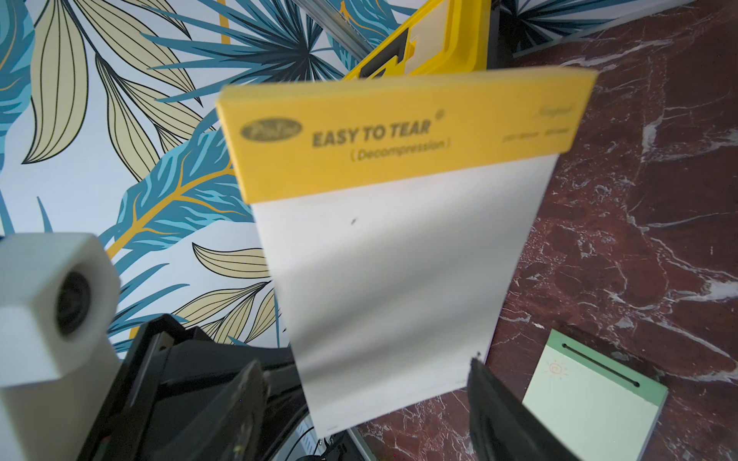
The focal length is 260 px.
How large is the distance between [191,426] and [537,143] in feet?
0.37

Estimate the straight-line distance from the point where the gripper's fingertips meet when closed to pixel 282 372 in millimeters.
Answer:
44

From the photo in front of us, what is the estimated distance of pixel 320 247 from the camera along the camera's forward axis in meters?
0.07

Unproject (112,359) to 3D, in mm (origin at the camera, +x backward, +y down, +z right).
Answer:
(-117, 56, -113)

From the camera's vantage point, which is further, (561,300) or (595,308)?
(561,300)

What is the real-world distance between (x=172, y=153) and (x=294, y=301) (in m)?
0.53

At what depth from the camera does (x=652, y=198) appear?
283mm

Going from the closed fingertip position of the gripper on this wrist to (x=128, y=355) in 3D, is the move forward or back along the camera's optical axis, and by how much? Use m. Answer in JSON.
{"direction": "forward", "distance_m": 0.032}

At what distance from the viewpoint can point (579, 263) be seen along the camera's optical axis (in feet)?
1.03

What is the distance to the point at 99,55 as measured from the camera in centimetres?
39.8

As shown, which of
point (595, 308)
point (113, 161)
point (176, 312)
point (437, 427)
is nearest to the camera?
point (595, 308)

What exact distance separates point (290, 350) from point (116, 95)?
0.53 metres

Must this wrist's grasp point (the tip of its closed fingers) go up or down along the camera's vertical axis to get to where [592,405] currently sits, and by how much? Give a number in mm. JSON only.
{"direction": "down", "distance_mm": 118}

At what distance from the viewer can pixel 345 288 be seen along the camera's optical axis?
0.08m

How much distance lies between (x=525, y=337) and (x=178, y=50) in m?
0.69

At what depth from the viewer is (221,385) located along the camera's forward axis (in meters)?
0.11

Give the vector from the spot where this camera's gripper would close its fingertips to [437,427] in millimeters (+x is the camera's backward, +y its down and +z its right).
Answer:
(-290, 227, 111)

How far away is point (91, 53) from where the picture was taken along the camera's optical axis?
0.39m

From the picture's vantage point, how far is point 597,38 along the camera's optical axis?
37.2 centimetres

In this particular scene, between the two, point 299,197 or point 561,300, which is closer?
point 299,197

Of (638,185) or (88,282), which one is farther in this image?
(638,185)

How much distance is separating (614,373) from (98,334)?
0.39 meters

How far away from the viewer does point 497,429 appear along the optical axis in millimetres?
74

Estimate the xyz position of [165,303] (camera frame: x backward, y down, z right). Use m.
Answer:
(-0.505, 0.140, -0.384)

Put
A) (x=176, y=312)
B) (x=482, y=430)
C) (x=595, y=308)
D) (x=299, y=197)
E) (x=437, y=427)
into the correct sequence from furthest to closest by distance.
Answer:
(x=176, y=312)
(x=437, y=427)
(x=595, y=308)
(x=482, y=430)
(x=299, y=197)

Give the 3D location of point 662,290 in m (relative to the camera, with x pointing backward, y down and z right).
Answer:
(-0.259, 0.059, 0.300)

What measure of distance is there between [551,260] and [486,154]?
349mm
